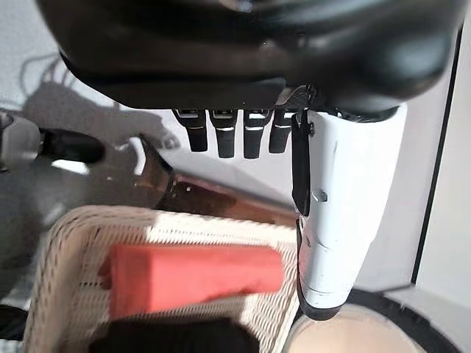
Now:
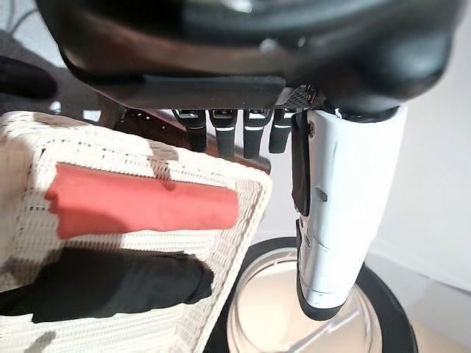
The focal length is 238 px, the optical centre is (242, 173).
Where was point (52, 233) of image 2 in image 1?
[102, 307]
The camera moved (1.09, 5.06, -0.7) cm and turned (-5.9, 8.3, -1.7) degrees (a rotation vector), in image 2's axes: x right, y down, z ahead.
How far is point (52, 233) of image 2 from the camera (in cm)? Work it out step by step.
In image 1: (102, 307)
Lens distortion: small
Without the rotation = (102, 307) rotated by (5.9, -8.3, 1.7) degrees = (56, 283)
Disparity in y = 283 - 233 = 50 px
Pixels from centre = 283 - 173 = 110 px
Depth = (focal length * move down - pixels from centre * move ahead) / disparity = (238 * 5.06 - 110 * (-0.7)) / 50 = (1204.28 - (-77)) / 50 = 1281.28 / 50 = 25.6 cm
